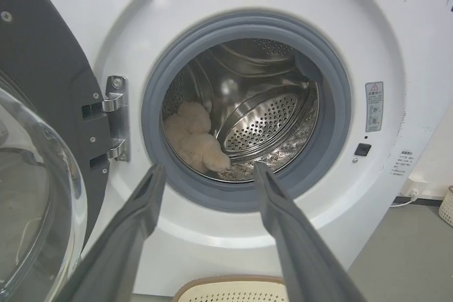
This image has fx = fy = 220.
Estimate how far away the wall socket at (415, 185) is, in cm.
105.0
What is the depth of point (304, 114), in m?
0.721
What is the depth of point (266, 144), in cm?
77.9
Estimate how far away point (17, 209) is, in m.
0.236
